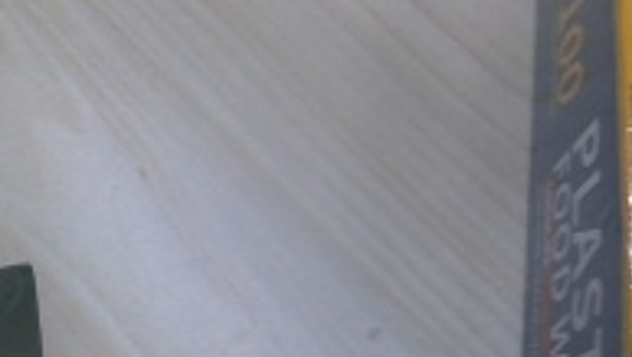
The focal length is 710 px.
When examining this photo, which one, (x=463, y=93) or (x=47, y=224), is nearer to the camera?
(x=47, y=224)

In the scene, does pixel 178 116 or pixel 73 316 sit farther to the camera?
pixel 178 116

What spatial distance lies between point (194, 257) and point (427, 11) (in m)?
0.11

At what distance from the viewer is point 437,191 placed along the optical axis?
0.21 meters

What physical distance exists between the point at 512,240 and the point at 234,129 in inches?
3.39

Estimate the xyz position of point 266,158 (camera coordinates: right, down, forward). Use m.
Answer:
(-0.015, -0.005, 0.209)

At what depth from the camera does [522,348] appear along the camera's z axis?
186mm

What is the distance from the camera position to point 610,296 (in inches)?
5.77

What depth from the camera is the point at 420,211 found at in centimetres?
20.4

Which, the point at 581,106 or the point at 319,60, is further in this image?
the point at 319,60

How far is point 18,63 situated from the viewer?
0.722ft

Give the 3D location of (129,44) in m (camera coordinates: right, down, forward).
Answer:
(-0.059, -0.042, 0.226)

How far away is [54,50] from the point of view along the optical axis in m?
0.22

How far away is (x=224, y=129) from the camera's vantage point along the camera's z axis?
21.3 centimetres

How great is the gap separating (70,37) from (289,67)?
0.07 metres

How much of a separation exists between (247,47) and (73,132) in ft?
0.20

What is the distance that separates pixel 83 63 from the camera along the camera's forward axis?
8.72 inches

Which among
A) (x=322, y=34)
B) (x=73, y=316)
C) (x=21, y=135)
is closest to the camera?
(x=73, y=316)

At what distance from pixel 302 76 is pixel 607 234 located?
0.10 meters

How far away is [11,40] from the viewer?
0.22 meters

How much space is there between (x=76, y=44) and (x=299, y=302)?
4.32 inches

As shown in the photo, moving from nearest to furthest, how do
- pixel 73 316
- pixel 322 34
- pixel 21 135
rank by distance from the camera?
pixel 73 316
pixel 21 135
pixel 322 34

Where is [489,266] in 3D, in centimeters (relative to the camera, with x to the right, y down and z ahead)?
(4.7, 2.5, 19.7)
